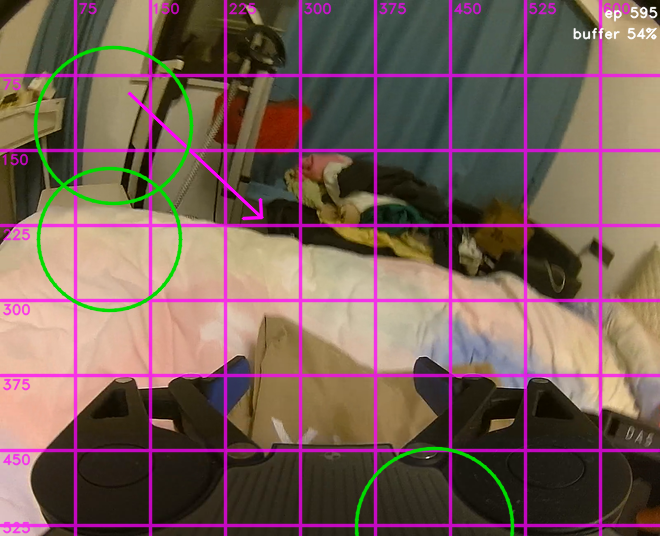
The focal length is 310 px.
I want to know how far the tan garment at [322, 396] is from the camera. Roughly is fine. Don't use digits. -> ten inches
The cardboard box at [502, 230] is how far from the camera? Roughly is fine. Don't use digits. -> fifty-seven inches
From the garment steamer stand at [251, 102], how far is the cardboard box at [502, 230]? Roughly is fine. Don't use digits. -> fifty-three inches
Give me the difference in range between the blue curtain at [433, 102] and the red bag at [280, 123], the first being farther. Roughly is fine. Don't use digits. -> thirteen inches
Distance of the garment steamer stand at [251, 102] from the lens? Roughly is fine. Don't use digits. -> twenty-eight inches
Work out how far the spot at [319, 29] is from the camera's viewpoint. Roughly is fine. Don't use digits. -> thirty-eight inches
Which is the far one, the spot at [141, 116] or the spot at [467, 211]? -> the spot at [467, 211]
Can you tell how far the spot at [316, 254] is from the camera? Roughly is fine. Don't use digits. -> twenty inches
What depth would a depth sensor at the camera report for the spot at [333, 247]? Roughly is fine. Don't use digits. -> thirty-nine inches
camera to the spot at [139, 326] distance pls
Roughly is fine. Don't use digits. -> ten inches
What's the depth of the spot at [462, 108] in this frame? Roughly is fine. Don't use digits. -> forty-nine inches
